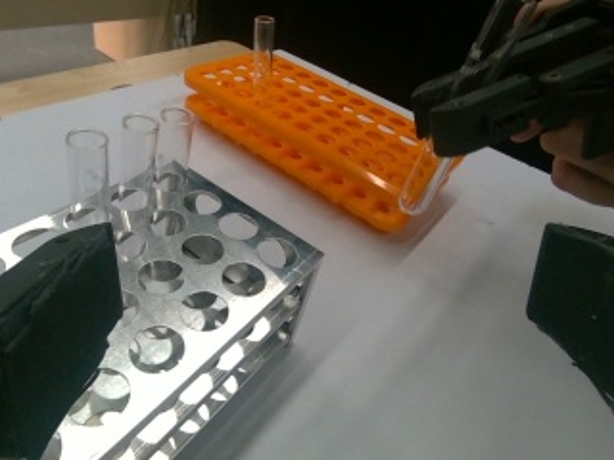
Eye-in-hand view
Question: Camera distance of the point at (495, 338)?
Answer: Roughly 11.2 inches.

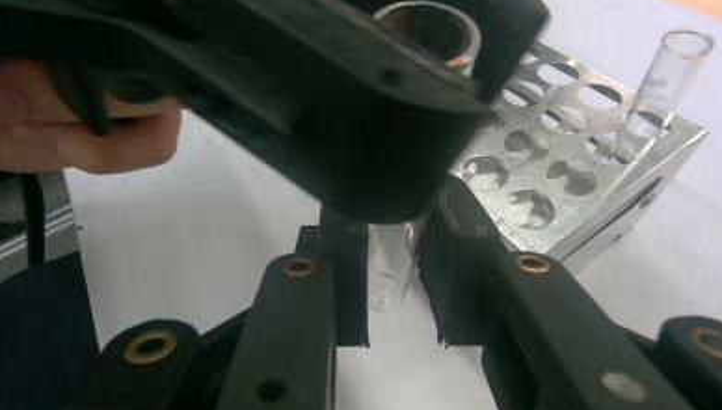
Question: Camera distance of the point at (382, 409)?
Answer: Roughly 7.2 inches.

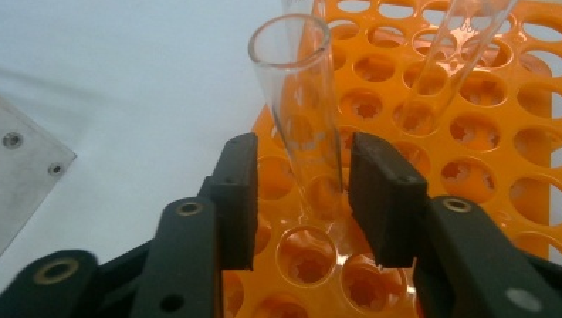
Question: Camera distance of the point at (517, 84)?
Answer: Roughly 5.0 inches.

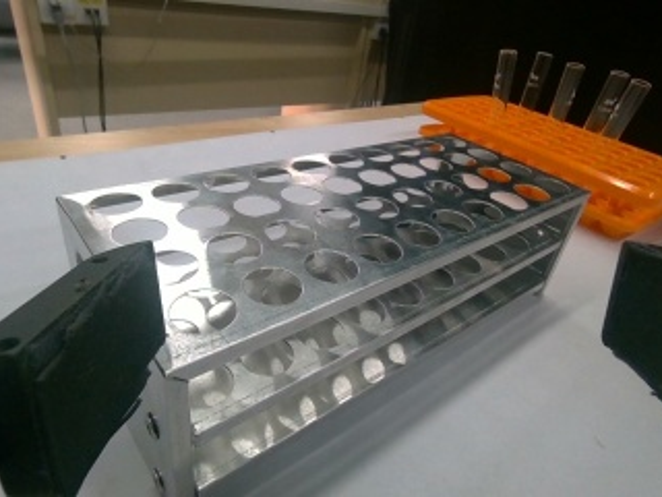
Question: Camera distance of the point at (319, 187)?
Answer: Roughly 8.1 inches.

